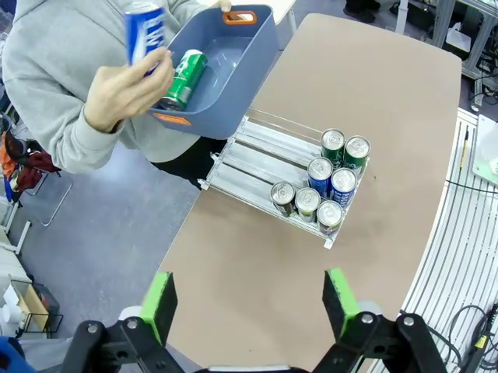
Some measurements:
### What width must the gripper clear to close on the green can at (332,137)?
Something like 48 millimetres.

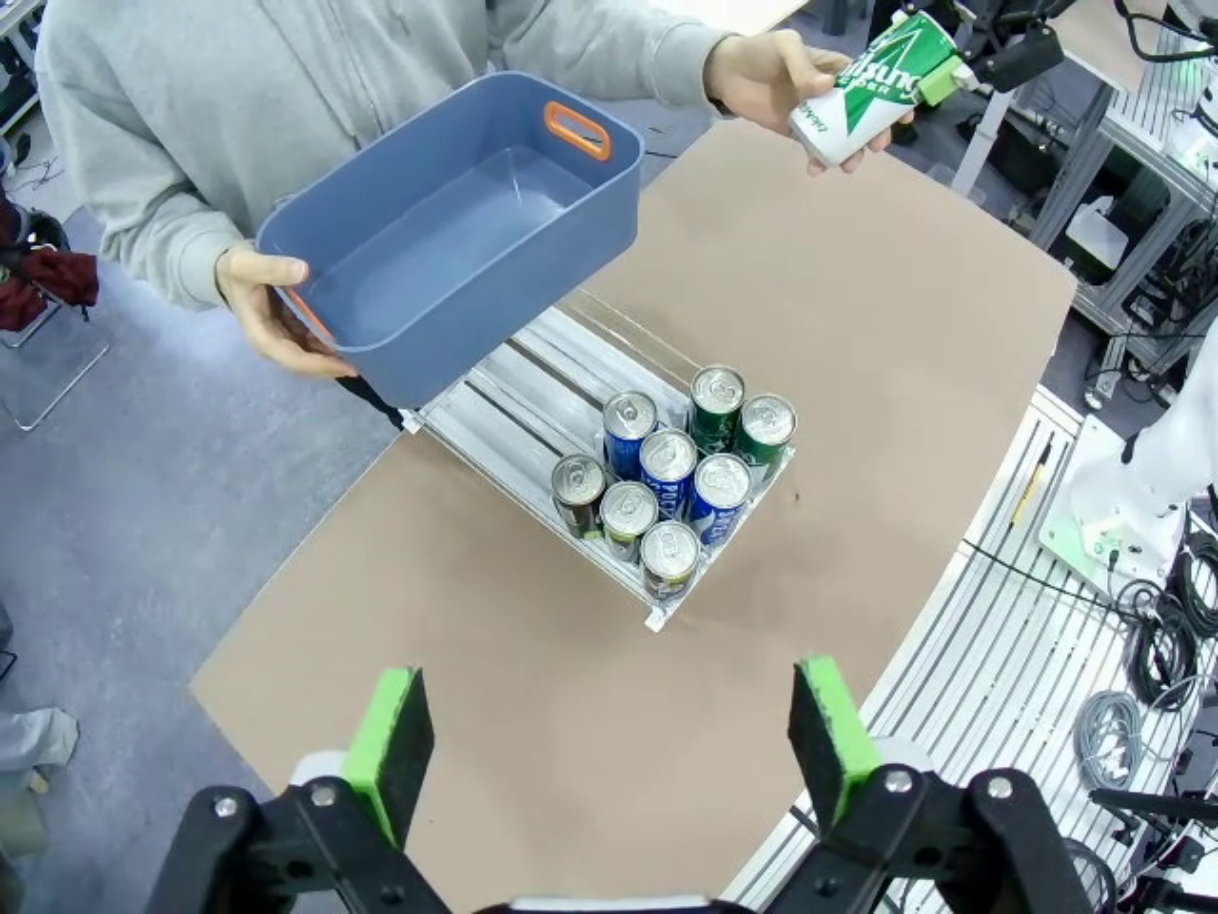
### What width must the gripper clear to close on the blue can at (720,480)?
Something like 47 millimetres.

